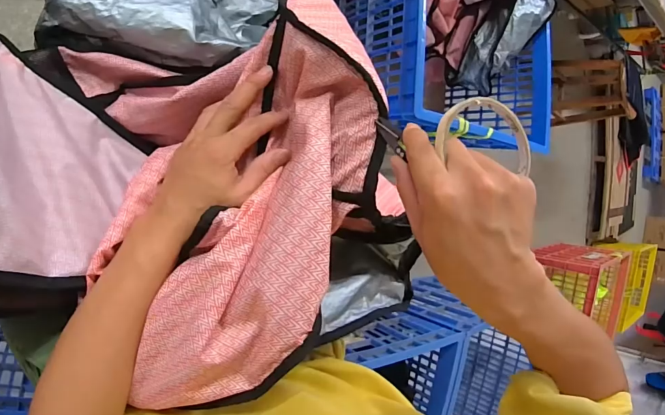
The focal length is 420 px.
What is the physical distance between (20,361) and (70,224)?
7.41 inches

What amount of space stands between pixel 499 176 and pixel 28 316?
43.9 cm

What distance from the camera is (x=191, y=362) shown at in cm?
29.8

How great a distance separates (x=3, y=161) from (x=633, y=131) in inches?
132.42

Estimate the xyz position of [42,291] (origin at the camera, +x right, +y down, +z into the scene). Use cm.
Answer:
(-26.2, 8.7, 31.1)

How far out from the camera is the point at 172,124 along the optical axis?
1.380 feet

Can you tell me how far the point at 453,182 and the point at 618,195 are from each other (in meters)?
2.887

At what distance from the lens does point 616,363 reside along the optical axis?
298mm

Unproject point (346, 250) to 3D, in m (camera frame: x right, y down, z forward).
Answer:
(0.016, 0.048, 0.467)

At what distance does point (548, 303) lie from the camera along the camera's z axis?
0.271 meters

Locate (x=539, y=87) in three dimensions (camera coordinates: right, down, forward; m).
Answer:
(0.651, -0.350, 1.143)

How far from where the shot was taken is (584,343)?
0.286m

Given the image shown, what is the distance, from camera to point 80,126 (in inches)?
15.14

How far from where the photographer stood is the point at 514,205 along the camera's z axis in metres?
0.258

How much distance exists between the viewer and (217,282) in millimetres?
320

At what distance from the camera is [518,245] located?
0.264 metres

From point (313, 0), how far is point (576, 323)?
0.403 metres
